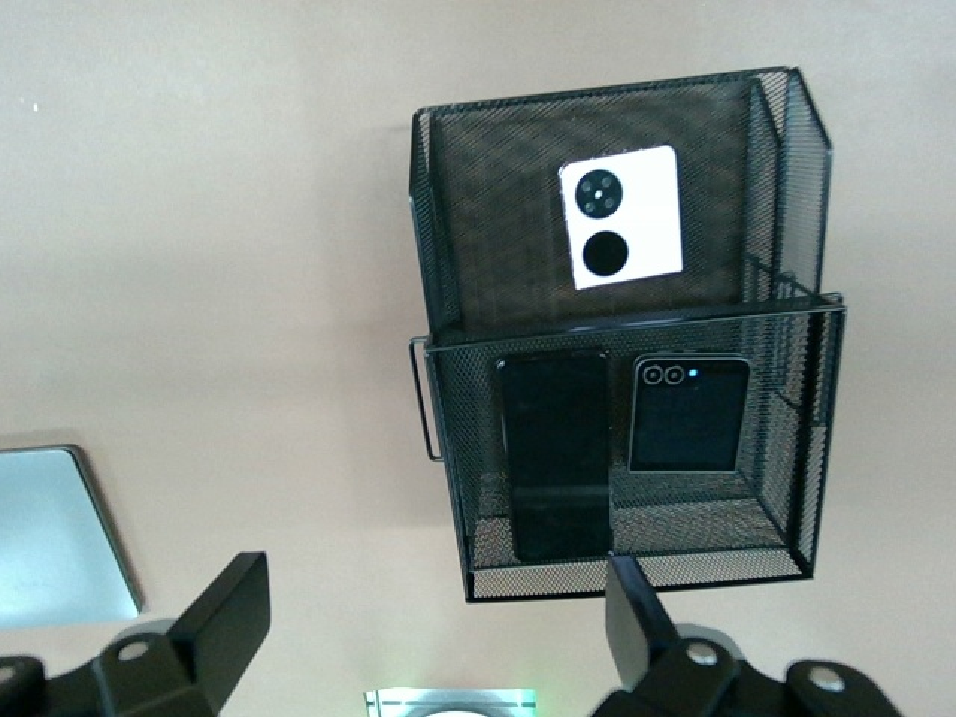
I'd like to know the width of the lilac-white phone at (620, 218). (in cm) Somewhere near 7.5cm.
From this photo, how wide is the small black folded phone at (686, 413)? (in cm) I'd estimate 7.0cm.
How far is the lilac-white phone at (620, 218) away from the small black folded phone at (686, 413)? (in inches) Roughly 5.3in.
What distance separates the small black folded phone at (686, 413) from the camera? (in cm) Roughly 37.2cm from the viewpoint.
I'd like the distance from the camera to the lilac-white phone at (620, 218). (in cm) That's 38.3cm.
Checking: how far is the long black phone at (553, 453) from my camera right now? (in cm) Estimated at 39.3cm.
